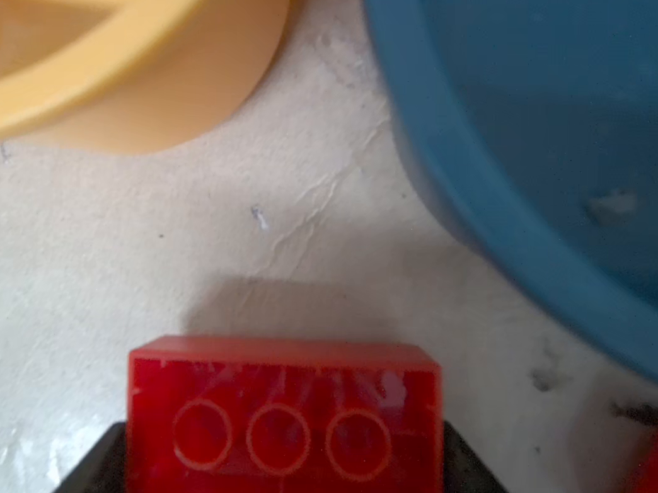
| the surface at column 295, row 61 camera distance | 11.3 centimeters. |
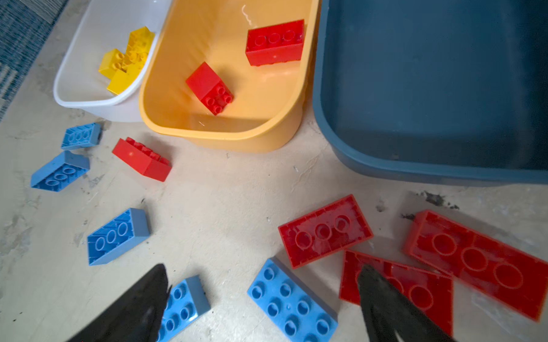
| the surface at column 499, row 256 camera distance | 14.2 centimeters. |
